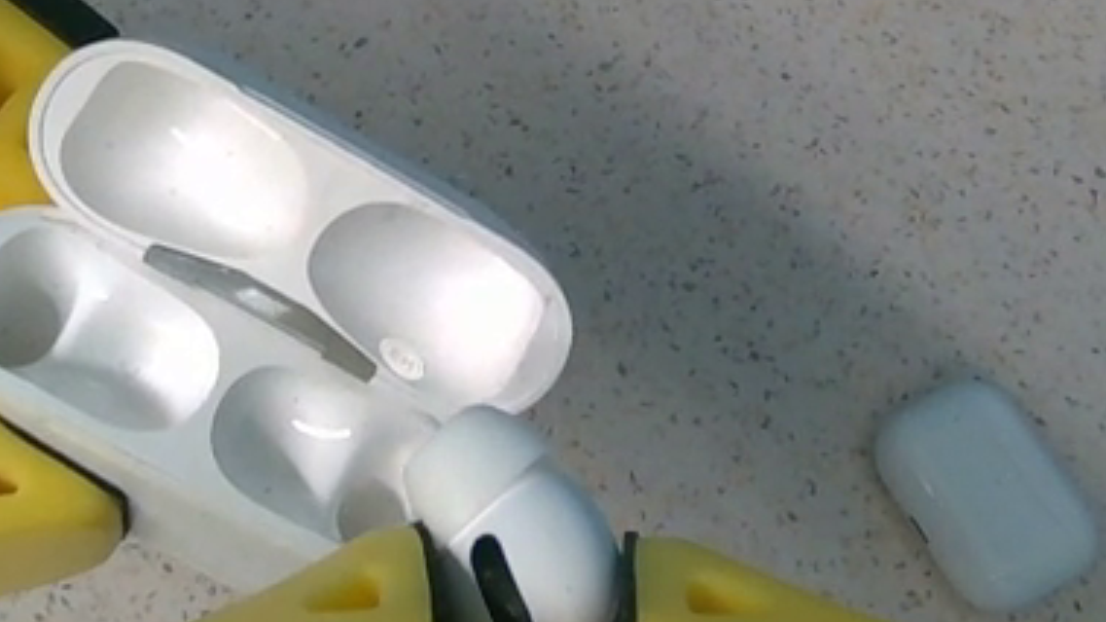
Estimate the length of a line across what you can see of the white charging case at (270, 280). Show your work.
Real span ≈ 4.5 cm
Endpoints: (131, 516), (353, 142)
Span in the image = √((353 - 131)² + (516 - 142)²) = 435 px
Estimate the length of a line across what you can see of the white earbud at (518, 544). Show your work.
Real span ≈ 1.3 cm
Endpoints: (442, 569), (603, 517)
Span in the image = √((603 - 442)² + (569 - 517)²) = 169 px
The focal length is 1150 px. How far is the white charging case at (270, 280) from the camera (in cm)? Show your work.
Depth = focal length × real span / span in the image = 1150 × 4.5 / 435 = 11.9 cm
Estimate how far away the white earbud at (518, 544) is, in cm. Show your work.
Depth = focal length × real span / span in the image = 1150 × 1.3 / 169 = 8.8 cm
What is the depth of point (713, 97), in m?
0.393
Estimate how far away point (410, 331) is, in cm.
12.0
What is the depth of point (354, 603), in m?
0.080
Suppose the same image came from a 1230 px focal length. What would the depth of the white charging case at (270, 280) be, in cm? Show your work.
Depth = focal length × real span / span in the image = 1230 × 4.5 / 435 = 12.7 cm
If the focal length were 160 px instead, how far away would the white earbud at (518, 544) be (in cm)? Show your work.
Depth = focal length × real span / span in the image = 160 × 1.3 / 169 = 1.2 cm
